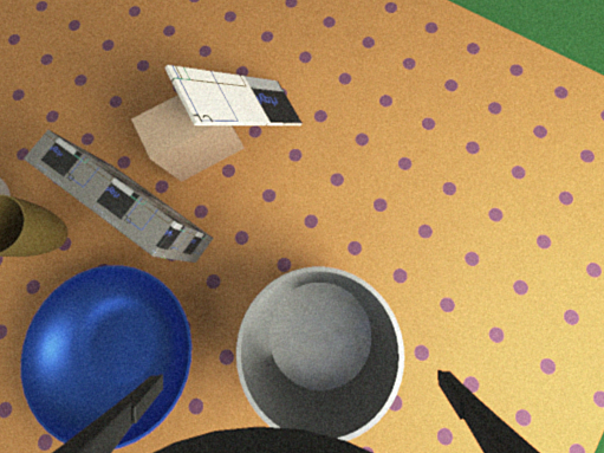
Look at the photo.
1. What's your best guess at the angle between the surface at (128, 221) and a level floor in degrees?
0
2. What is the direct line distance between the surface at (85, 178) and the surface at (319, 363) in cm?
30
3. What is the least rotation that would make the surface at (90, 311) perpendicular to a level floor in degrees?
62
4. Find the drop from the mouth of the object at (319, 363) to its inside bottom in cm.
11
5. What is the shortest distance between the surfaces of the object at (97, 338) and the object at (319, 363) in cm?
6
